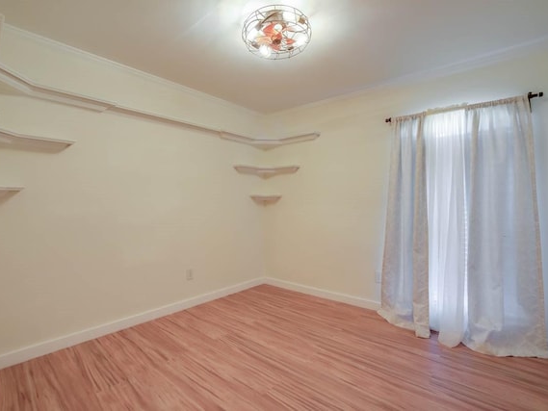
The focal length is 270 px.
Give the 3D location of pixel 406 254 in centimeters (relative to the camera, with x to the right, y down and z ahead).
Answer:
(131, 48, 273)

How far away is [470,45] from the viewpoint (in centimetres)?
226

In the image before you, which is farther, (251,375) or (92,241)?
(92,241)

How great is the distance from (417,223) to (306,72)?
1805 millimetres

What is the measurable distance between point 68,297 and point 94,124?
4.89 feet

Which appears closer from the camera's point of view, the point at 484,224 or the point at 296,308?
the point at 484,224

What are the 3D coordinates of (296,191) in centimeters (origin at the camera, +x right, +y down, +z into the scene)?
(30, -20, 371)

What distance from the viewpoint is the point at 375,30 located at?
2035 millimetres

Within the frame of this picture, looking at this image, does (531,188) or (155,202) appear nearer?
(531,188)

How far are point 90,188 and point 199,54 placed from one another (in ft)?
4.91

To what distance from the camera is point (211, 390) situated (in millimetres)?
1752

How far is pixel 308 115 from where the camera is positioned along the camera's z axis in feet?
11.8

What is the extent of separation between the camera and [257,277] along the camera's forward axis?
13.1ft

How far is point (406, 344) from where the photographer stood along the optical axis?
2354 millimetres

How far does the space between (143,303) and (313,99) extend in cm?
302

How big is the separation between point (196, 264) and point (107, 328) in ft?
3.46

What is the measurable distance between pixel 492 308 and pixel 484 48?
2.14 metres

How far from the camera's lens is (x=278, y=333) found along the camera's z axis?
8.27 feet

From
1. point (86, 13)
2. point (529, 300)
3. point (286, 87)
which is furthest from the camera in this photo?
point (286, 87)

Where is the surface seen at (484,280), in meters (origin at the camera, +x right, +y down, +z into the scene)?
(1.75, 0.62, 2.32)

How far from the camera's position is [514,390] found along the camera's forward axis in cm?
177

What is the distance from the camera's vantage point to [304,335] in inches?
97.8

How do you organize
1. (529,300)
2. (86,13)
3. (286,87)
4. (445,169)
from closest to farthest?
(86,13) → (529,300) → (445,169) → (286,87)
